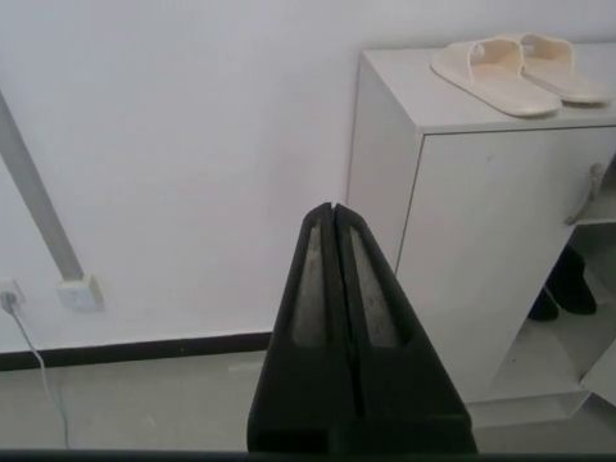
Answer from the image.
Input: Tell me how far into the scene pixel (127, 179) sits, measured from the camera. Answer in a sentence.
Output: The camera is separated from pixel (127, 179) by 670 mm.
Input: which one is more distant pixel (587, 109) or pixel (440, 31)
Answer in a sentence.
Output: Given pixel (587, 109) and pixel (440, 31), the farther one from the lens is pixel (440, 31).
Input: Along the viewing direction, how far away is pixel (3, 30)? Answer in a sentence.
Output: The estimated depth of pixel (3, 30) from the camera is 519 mm.
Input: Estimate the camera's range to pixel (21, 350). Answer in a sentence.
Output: Pixel (21, 350) sits 878 mm from the camera.
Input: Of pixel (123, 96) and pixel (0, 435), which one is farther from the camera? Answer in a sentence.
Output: Between pixel (0, 435) and pixel (123, 96), the one lying at greater depth is pixel (0, 435).
